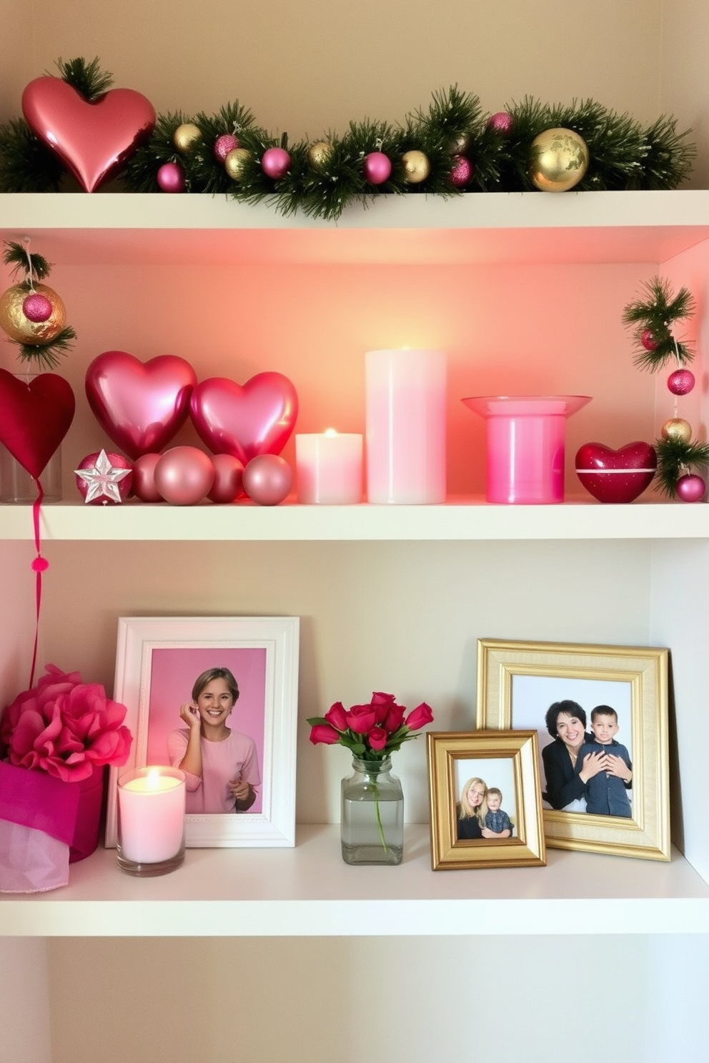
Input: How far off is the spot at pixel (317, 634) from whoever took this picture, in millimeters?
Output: Roughly 1354 mm
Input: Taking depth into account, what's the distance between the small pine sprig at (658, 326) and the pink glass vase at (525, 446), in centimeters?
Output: Roughly 16.8 cm
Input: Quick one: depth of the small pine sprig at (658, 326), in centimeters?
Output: Roughly 120.8 cm
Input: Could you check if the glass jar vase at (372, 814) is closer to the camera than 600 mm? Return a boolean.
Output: False
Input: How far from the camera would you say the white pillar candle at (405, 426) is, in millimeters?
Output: Roughly 1207 mm
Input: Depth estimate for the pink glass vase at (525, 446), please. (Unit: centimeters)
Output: Roughly 120.8 cm
